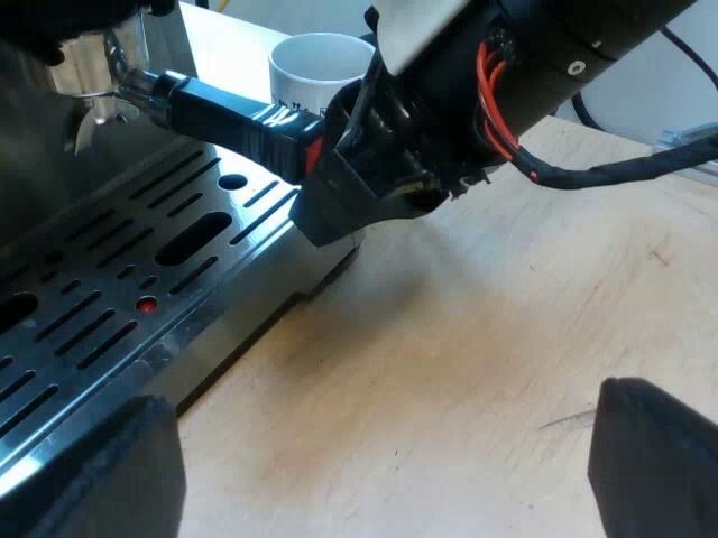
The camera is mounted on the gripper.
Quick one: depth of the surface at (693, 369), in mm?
415 millimeters
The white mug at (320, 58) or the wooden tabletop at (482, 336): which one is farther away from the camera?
The white mug
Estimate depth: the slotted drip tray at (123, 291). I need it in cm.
36 centimeters
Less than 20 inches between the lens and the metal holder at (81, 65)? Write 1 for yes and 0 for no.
1
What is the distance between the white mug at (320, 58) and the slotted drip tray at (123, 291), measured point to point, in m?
0.26 meters
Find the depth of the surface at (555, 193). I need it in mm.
545 millimeters
